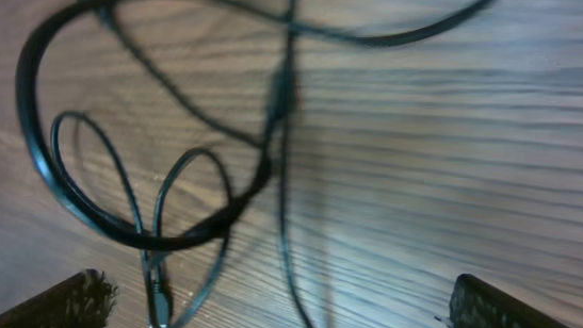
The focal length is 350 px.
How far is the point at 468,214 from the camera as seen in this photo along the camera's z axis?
174 mm

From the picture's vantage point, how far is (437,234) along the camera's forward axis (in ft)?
0.593

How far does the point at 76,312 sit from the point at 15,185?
29.1cm

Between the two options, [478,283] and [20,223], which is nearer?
[478,283]

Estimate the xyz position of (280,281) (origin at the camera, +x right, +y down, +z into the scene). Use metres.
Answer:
(-0.007, 0.075, 0.220)

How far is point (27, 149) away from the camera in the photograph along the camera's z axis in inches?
10.96

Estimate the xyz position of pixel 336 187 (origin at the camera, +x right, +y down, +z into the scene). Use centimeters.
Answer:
(2.5, 1.3, 19.4)

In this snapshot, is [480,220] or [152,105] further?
[152,105]

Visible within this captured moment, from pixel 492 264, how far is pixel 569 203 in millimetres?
44

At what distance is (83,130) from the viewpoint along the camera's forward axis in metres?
0.252

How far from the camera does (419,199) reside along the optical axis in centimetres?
18.0

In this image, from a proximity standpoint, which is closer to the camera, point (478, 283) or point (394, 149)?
point (478, 283)

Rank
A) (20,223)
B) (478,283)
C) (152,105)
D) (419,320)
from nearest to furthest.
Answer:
(478,283)
(419,320)
(152,105)
(20,223)

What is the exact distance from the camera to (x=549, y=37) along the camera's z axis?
0.484 ft

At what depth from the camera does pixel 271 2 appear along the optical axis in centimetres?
18.5

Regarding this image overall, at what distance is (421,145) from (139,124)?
17.9 cm

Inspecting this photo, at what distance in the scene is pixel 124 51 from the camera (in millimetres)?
224

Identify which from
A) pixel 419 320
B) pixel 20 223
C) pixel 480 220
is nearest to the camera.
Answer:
pixel 480 220

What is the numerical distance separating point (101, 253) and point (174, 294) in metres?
0.072

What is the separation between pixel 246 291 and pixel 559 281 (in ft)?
0.568

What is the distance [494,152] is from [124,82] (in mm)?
224

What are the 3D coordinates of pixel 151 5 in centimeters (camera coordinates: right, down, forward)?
(-8.6, -9.8, 21.0)

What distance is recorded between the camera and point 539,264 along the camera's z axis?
0.167 m
